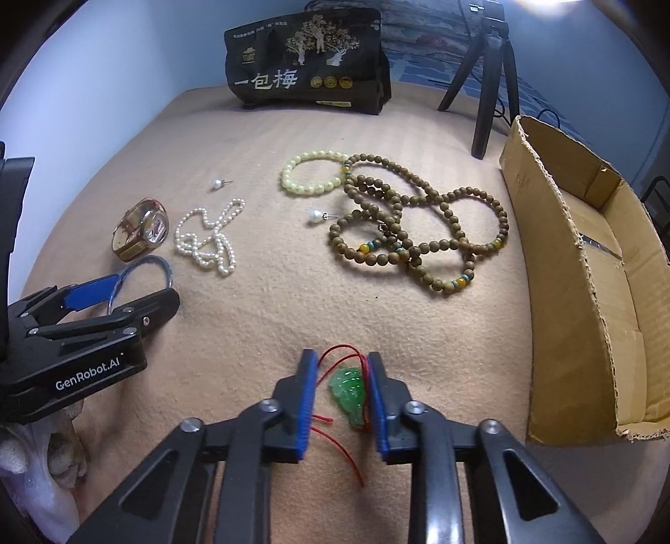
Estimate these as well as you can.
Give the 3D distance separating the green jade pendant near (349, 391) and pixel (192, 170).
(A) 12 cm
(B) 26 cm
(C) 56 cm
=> B
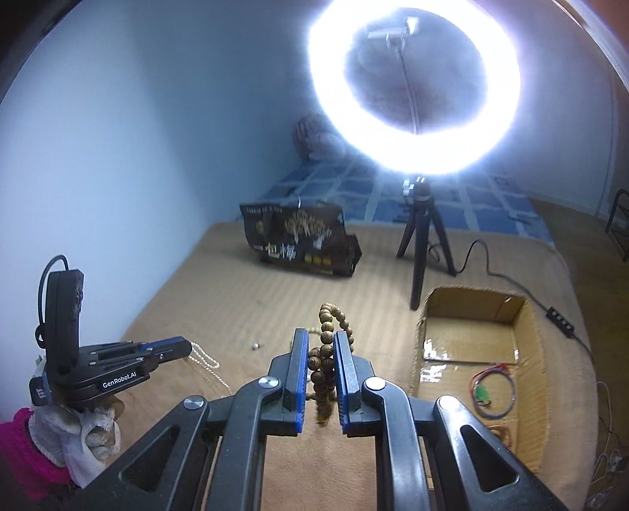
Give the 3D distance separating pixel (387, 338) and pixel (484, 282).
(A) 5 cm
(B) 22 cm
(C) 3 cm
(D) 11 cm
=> B
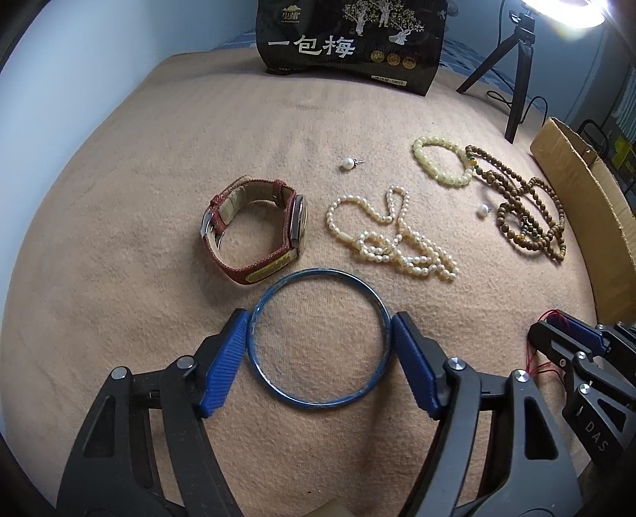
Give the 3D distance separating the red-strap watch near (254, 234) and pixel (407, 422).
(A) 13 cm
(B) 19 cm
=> A
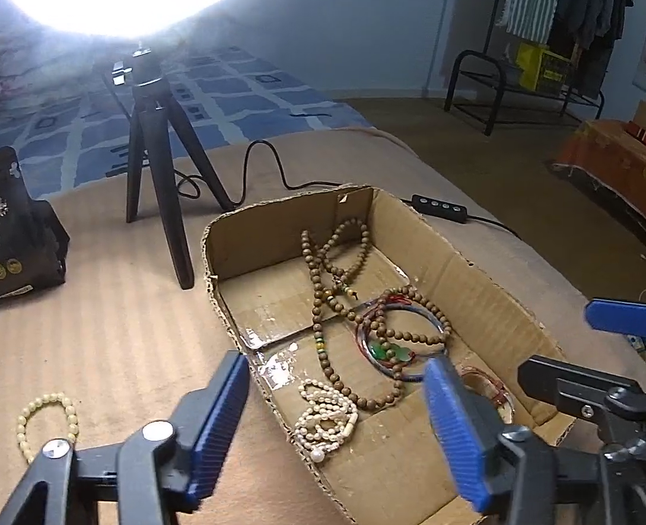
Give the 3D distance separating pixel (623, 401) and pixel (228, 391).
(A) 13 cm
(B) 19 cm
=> A
